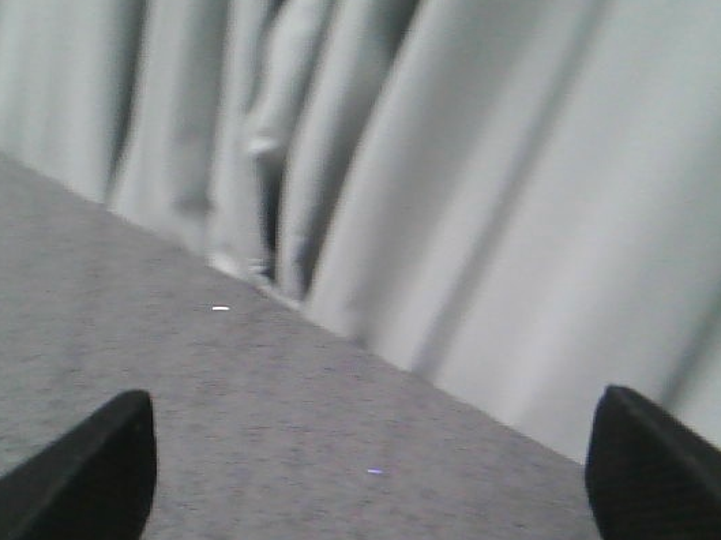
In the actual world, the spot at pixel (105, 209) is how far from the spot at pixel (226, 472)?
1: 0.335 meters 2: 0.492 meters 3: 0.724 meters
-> 1
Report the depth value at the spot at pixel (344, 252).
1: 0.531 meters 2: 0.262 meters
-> 1
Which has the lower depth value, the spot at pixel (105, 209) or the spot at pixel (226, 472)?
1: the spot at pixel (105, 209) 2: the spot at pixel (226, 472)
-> 2
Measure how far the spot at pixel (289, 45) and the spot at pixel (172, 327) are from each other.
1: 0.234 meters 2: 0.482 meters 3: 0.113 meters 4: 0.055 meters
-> 1
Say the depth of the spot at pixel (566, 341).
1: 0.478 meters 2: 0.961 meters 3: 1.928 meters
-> 1
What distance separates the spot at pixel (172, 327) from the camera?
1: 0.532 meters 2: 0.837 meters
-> 1
